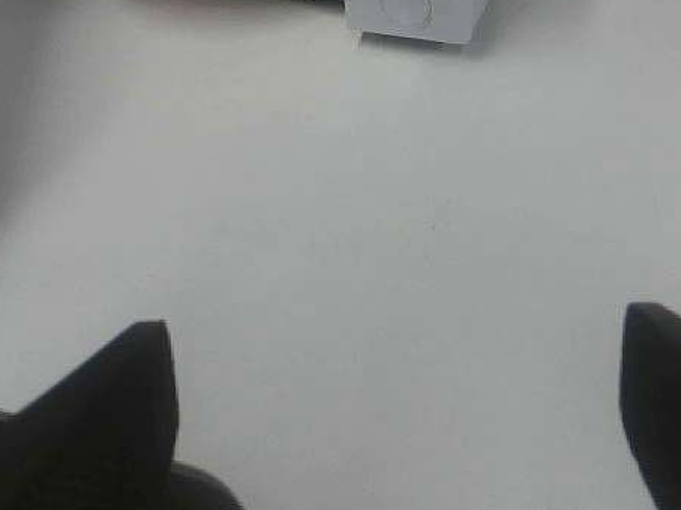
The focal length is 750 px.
<question>distance gripper fingertips→the round button at <405, 3>?
(a) 16.1 centimetres
(b) 68.6 centimetres
(c) 42.3 centimetres
(d) 26.1 centimetres</question>
<answer>c</answer>
